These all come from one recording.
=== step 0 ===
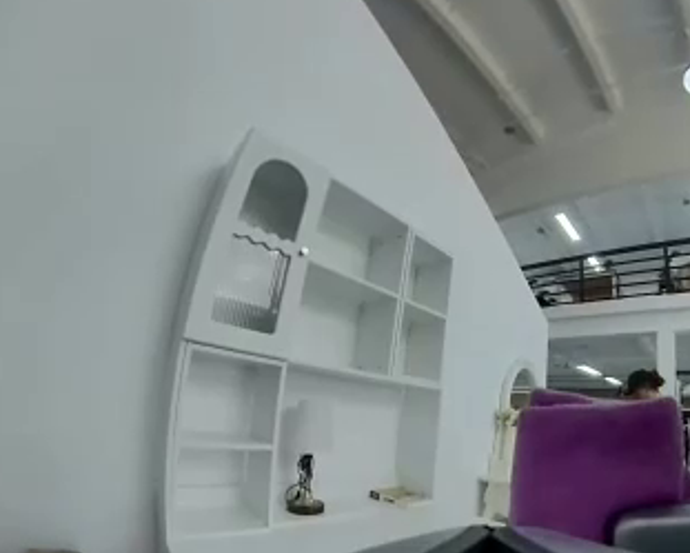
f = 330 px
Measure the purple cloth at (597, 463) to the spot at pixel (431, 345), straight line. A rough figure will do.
142 centimeters
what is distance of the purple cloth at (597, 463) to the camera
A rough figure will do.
8 centimeters
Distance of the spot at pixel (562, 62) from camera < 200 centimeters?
no
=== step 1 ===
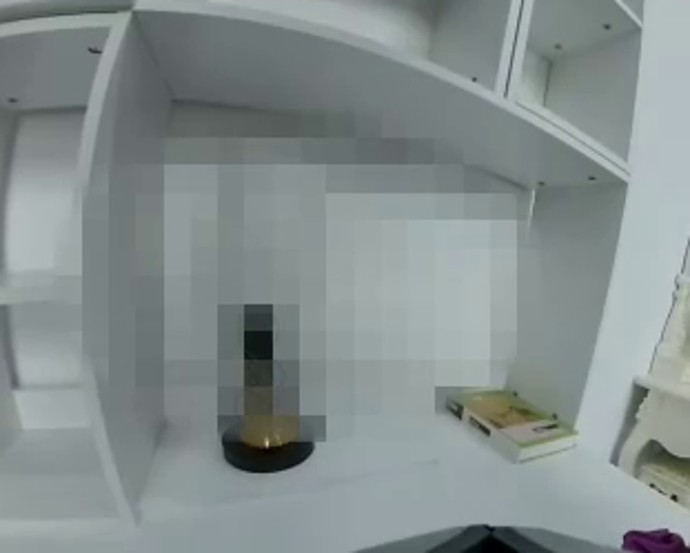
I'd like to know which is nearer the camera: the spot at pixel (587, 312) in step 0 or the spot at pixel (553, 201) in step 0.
the spot at pixel (587, 312) in step 0
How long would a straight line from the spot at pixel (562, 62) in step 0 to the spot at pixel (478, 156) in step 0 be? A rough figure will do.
209 centimeters
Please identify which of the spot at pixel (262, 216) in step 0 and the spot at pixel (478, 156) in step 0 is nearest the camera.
the spot at pixel (262, 216) in step 0
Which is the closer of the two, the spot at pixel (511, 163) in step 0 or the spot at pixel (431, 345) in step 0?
the spot at pixel (431, 345) in step 0
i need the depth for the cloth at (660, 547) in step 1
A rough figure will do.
16 centimeters
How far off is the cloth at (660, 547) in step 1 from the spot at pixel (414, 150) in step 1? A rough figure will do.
70 centimeters
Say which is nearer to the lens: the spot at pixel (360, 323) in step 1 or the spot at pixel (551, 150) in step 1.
the spot at pixel (551, 150) in step 1
